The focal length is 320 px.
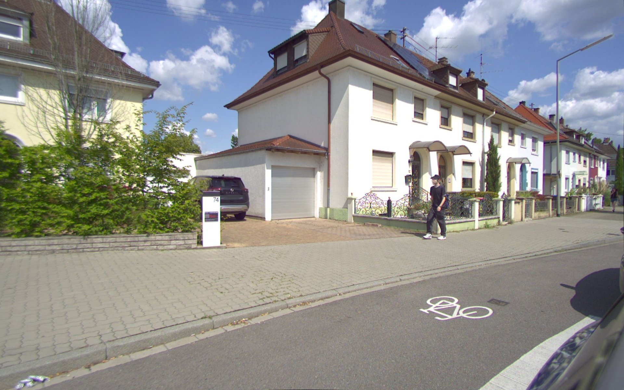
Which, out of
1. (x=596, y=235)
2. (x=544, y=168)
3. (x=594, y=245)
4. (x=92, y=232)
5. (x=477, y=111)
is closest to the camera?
(x=92, y=232)

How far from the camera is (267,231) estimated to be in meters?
9.74

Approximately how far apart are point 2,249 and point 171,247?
2837 mm

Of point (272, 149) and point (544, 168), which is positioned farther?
point (544, 168)

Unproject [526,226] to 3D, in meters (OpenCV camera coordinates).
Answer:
(8.16, 1.26, 12.04)

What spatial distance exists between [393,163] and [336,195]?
3.42m

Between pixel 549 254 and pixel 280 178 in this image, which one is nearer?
pixel 549 254

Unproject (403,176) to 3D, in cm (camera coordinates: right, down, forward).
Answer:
(450, -69, 1520)

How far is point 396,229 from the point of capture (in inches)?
415

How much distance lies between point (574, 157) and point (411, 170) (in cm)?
3135

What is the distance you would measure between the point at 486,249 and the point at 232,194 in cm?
824

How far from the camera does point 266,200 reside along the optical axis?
12.5 metres

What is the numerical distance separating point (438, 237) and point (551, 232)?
452 centimetres

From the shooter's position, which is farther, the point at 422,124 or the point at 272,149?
the point at 422,124

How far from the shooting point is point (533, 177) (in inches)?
1050

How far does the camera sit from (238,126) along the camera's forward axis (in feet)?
65.9

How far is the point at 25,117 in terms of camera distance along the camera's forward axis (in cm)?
1365

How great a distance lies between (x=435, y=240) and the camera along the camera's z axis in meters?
8.84

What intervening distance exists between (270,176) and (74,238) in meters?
7.19

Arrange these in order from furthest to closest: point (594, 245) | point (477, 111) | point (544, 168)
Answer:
point (544, 168) > point (477, 111) > point (594, 245)

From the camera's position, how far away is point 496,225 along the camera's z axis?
12.0 meters

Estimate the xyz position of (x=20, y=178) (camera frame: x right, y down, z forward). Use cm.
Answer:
(-545, -24, 613)

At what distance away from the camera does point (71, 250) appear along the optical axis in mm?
6131
